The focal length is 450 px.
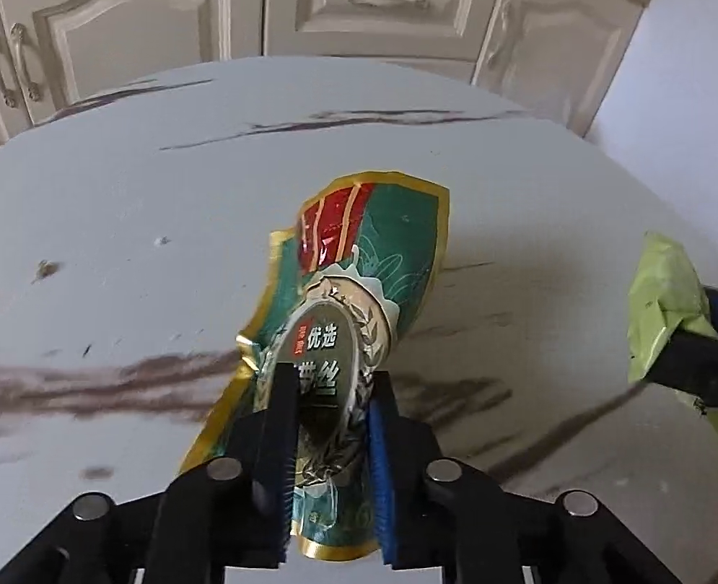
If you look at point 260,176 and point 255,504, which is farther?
point 260,176

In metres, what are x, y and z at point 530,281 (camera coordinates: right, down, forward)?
(0.071, -0.004, 0.184)

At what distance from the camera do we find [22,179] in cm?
17.7

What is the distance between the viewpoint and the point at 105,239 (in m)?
0.165

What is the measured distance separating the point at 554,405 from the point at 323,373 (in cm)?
9.2

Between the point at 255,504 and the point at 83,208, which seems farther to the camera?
the point at 83,208

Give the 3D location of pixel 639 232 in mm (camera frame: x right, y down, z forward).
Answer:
(151, -30, 217)

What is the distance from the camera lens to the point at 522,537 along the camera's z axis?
0.218 ft

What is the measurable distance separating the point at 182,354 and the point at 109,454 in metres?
0.041

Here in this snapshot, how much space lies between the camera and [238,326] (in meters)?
0.153

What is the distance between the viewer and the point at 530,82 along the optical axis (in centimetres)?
83.4

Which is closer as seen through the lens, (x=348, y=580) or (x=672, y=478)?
(x=348, y=580)

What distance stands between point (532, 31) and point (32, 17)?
33.54 inches

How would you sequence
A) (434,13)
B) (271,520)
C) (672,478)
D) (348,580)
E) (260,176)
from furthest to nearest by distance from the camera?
1. (434,13)
2. (260,176)
3. (672,478)
4. (348,580)
5. (271,520)

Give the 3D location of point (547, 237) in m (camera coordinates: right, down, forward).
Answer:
(0.086, -0.024, 0.200)

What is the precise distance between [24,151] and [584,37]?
3.142ft

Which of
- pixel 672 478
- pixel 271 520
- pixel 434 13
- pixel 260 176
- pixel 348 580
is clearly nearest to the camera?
pixel 271 520

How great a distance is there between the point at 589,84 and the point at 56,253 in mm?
1051

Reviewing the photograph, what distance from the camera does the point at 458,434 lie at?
143 millimetres

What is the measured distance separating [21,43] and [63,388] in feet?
2.257

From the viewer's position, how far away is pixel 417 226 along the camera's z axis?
0.399 feet

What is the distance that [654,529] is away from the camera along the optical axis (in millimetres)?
129

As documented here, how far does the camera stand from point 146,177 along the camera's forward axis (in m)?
0.187
